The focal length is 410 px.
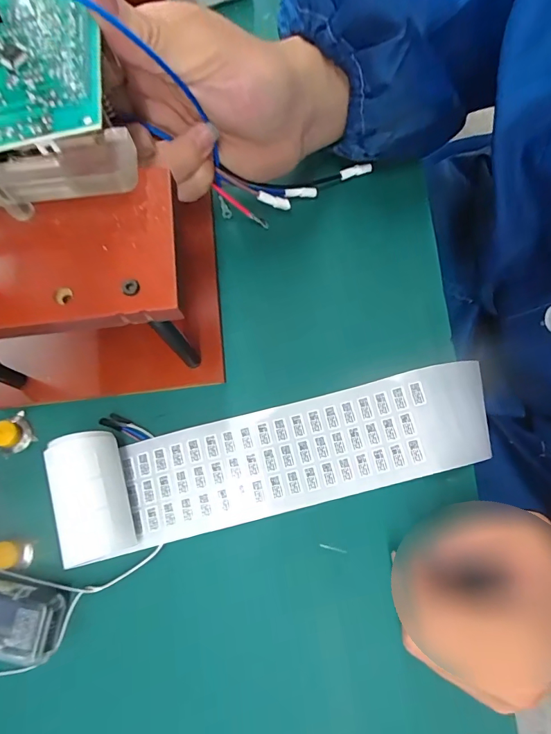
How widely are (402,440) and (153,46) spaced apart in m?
0.23

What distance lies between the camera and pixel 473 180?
0.43 m

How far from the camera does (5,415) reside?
275 millimetres

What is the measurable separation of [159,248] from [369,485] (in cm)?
17.0

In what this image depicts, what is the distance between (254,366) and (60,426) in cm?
13.1

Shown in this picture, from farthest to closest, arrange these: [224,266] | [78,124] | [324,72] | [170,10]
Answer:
[224,266] → [324,72] → [170,10] → [78,124]

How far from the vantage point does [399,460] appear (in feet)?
0.78

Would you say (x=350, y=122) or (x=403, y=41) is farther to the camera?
(x=350, y=122)

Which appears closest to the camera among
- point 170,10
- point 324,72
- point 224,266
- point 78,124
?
point 78,124

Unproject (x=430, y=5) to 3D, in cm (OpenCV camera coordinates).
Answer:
(9.2, -20.0, 26.5)

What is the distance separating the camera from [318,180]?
304 mm

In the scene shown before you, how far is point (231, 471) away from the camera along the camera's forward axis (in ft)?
0.80

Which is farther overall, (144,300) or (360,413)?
(360,413)

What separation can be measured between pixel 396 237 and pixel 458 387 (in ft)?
0.39

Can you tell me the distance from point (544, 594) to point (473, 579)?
0.03 m

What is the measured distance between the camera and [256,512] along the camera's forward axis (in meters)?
0.24

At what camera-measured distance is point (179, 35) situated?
8.60 inches

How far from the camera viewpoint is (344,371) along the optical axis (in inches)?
10.51

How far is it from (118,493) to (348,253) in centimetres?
22.0

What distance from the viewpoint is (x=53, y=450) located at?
229mm

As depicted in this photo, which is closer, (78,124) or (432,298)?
(78,124)

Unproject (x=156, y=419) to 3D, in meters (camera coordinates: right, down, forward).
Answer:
(-0.074, 0.039, 0.264)

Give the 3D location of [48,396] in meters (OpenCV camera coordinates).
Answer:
(-0.145, 0.025, 0.276)
